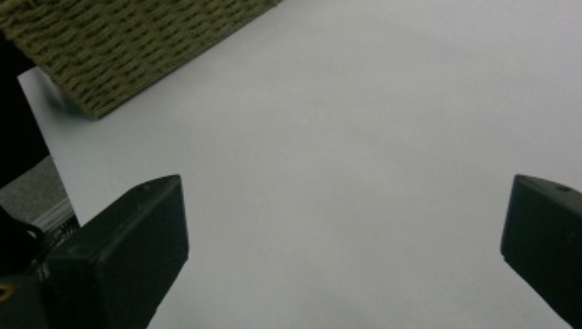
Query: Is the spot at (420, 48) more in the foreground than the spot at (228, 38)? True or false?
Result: True.
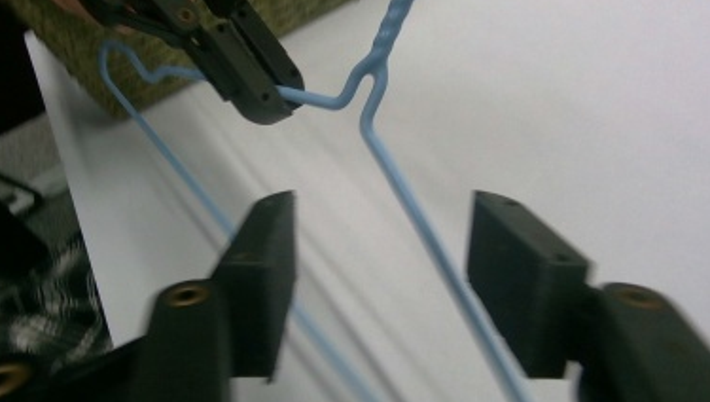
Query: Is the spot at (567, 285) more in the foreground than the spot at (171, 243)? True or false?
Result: True.
